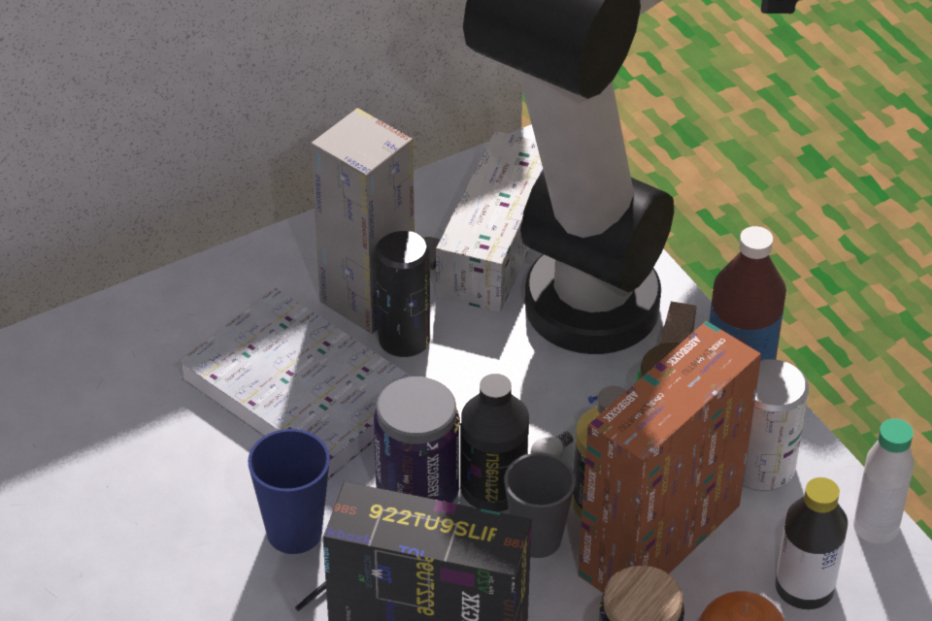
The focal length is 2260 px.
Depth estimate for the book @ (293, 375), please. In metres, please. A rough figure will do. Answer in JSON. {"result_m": 2.2}
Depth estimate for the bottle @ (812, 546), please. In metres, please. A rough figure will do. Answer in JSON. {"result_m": 2.0}
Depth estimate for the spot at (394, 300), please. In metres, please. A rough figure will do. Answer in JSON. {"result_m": 2.2}
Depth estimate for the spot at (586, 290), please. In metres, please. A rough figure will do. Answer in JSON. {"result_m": 2.3}
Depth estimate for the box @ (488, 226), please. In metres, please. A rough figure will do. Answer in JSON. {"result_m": 2.3}
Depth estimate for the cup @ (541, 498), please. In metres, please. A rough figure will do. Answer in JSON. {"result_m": 2.1}
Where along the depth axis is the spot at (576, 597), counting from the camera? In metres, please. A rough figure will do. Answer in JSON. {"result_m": 2.1}
